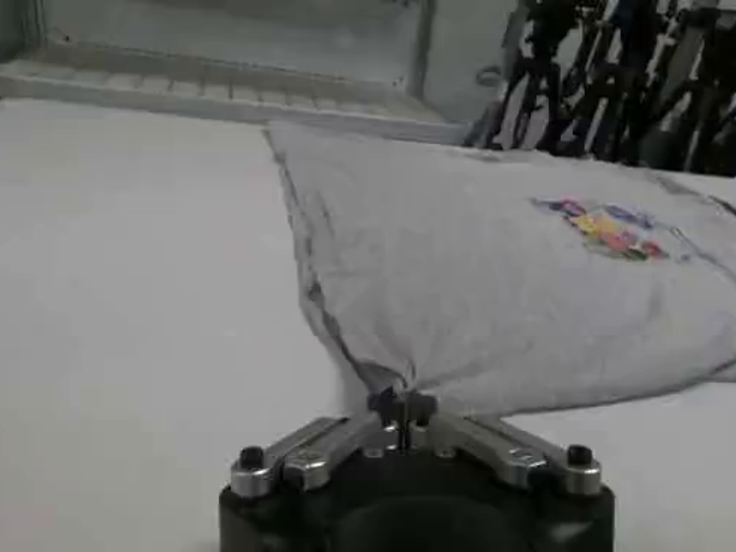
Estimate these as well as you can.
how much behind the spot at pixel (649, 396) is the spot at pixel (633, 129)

117.1 cm

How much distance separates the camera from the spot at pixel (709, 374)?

29.9 cm

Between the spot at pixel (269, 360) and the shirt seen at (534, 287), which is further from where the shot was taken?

the shirt seen at (534, 287)

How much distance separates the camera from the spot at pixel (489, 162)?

63.8 cm

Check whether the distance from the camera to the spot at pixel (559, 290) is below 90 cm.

yes

